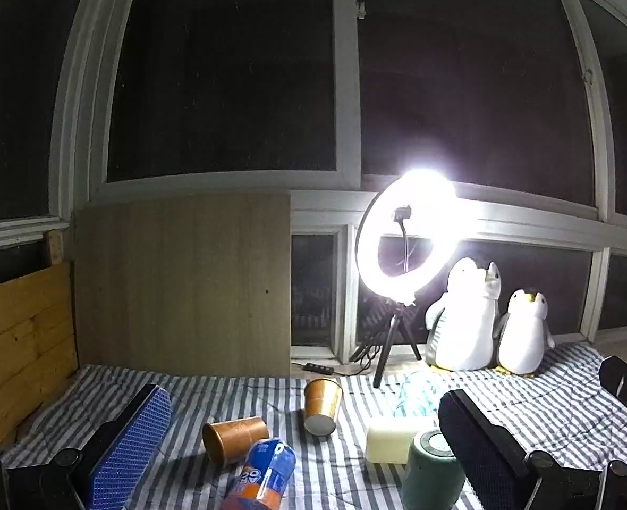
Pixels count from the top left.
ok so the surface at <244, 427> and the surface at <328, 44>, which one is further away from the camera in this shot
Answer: the surface at <328, 44>
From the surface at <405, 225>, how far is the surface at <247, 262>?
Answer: approx. 13.9 inches
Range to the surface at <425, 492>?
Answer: approx. 10.5 inches
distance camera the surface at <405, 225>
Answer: approx. 28.2 inches
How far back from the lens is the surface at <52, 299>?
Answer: approx. 22.2 inches
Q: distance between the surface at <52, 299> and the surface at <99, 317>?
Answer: approx. 5.0 inches
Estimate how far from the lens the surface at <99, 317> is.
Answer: approx. 25.4 inches
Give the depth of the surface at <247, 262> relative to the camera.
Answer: approx. 26.3 inches
